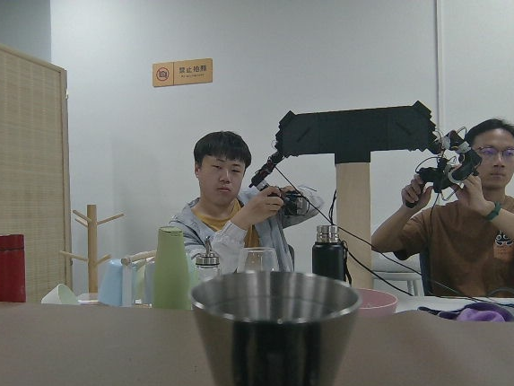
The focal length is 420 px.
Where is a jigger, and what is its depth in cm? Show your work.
Location: (268, 381)
Edges: (206, 351), (344, 351)
Span in pixels = 344 - 206 = 138 px
True span ≈ 7.1 cm
Distance = focal length · true span / span in pixels = 420 · 7.1 / 138 = 21.6 cm
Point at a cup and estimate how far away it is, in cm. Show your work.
Location: (255, 259)
Edges: (238, 260), (276, 259)
Span in pixels = √((276 - 238)² + (260 - 259)²) = 38 px
True span ≈ 6.6 cm
Distance = focal length · true span / span in pixels = 420 · 6.6 / 38 = 72.9 cm
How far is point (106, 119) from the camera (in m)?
2.758
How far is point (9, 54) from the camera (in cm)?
166.9
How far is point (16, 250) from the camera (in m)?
0.812
